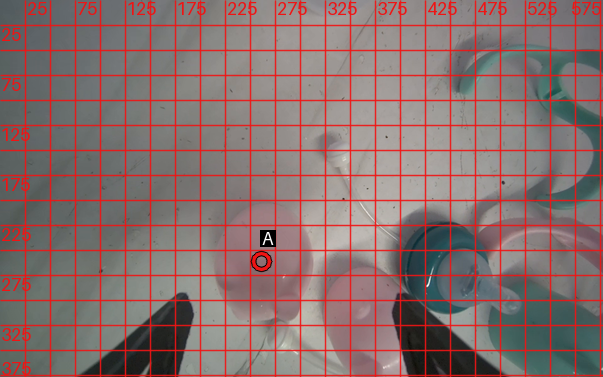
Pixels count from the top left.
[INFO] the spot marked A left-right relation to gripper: Left.
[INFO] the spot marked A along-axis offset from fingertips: 2.6 centimetres.
